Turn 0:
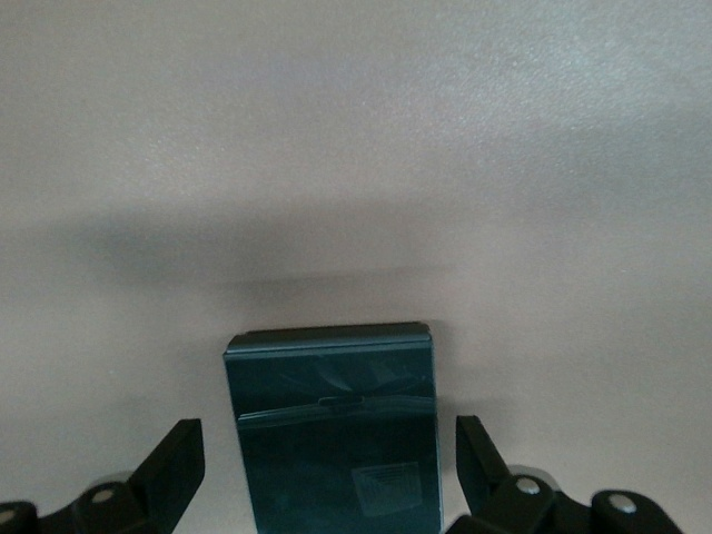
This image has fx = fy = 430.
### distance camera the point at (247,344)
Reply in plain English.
The photo places the point at (247,344) at a depth of 0.146 m.

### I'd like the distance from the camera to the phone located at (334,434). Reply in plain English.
The z-distance from the camera to the phone located at (334,434) is 0.145 m.

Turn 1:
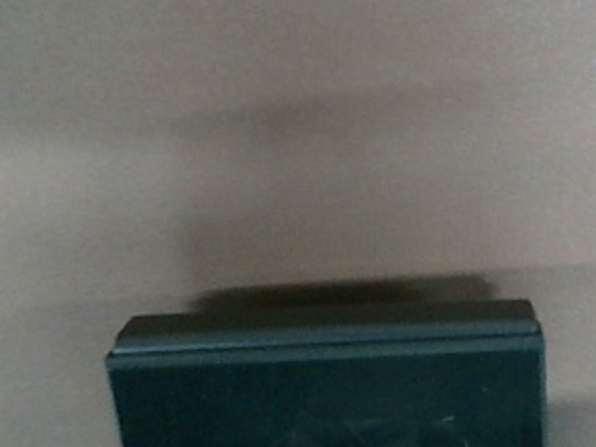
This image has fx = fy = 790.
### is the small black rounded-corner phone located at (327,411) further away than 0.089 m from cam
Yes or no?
Yes.

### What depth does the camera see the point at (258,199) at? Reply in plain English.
The z-distance from the camera to the point at (258,199) is 0.146 m.

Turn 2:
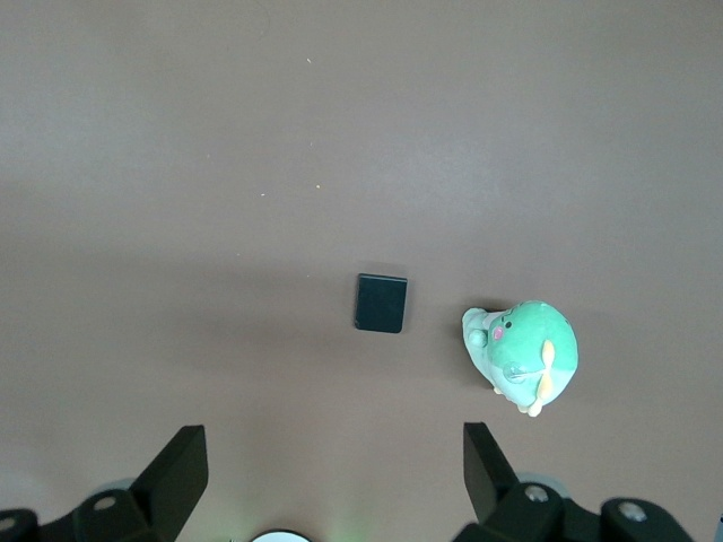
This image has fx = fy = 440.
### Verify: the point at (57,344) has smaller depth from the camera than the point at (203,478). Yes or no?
No.

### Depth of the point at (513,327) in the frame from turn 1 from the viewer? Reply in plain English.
The distance from the camera to the point at (513,327) in the frame from turn 1 comes out to 0.122 m.

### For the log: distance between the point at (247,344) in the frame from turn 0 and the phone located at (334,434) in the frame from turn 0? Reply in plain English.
A string stretched from the point at (247,344) in the frame from turn 0 to the phone located at (334,434) in the frame from turn 0 would measure 0.042 m.

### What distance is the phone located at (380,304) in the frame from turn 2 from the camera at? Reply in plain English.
Seen from the camera, the phone located at (380,304) in the frame from turn 2 lies at a depth of 0.652 m.

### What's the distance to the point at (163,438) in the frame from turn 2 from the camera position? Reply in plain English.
The camera is separated from the point at (163,438) in the frame from turn 2 by 0.707 m.

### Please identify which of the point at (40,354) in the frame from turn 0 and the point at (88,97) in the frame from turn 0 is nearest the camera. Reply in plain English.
Between the point at (40,354) in the frame from turn 0 and the point at (88,97) in the frame from turn 0, the one closer to the camera is the point at (88,97) in the frame from turn 0.

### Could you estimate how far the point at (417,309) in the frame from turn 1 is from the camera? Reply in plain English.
From the lens, the point at (417,309) in the frame from turn 1 is about 0.132 m away.

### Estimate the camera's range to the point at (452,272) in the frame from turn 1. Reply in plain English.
The camera is separated from the point at (452,272) in the frame from turn 1 by 0.147 m.

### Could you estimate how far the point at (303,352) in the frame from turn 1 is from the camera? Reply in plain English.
The range from the camera to the point at (303,352) in the frame from turn 1 is 0.127 m.

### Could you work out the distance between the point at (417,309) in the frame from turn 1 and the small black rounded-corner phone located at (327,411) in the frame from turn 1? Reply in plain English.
The real-world distance between the point at (417,309) in the frame from turn 1 and the small black rounded-corner phone located at (327,411) in the frame from turn 1 is approximately 0.022 m.

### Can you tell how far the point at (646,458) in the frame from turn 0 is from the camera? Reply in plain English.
The photo places the point at (646,458) in the frame from turn 0 at a depth of 0.160 m.

